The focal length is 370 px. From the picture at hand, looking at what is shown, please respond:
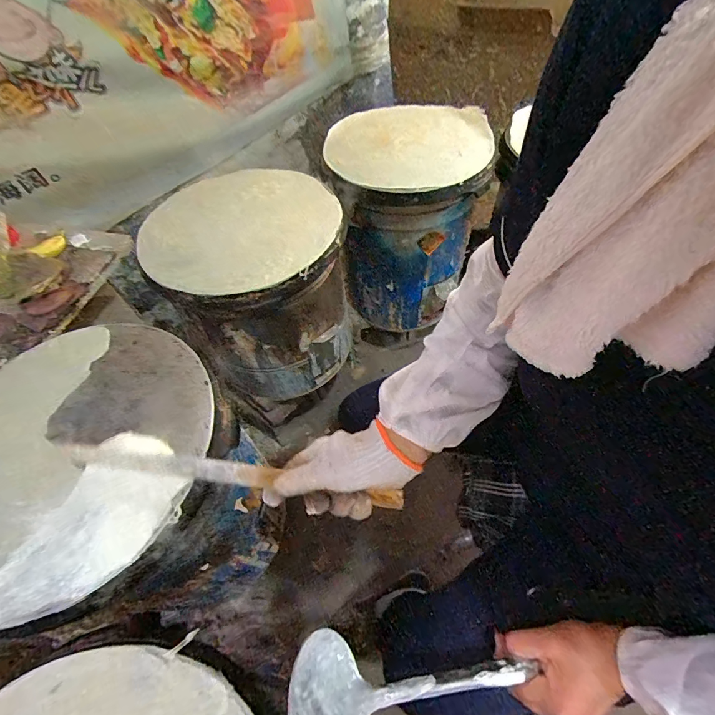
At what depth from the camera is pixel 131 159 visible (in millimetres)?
1034

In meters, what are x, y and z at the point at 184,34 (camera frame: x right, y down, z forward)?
(-0.478, -0.895, 1.029)

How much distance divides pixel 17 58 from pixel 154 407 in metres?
0.957

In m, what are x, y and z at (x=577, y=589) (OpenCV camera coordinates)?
(0.245, 0.258, 0.411)

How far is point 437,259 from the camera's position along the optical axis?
0.979 meters

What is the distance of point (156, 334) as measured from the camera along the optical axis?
585 mm

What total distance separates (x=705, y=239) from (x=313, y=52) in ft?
5.207

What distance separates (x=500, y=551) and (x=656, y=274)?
1.539ft

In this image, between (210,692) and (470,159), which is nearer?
(210,692)

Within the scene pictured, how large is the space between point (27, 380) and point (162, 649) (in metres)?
0.430

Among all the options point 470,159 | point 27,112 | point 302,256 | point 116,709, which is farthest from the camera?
point 27,112

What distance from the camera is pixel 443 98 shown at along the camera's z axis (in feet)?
4.736

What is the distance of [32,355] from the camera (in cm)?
57.8

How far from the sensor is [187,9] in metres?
1.013

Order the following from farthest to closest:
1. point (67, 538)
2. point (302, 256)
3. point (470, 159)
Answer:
point (470, 159)
point (302, 256)
point (67, 538)

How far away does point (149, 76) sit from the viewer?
39.67 inches

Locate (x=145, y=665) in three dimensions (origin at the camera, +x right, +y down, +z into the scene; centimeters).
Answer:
(-20.2, 29.4, 35.5)

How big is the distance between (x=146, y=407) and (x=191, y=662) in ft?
0.971

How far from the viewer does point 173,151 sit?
3.609 ft

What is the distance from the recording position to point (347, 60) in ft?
4.736

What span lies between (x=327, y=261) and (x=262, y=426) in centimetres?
64.0

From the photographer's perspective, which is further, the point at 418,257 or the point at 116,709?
the point at 418,257

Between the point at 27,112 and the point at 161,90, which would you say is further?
the point at 161,90
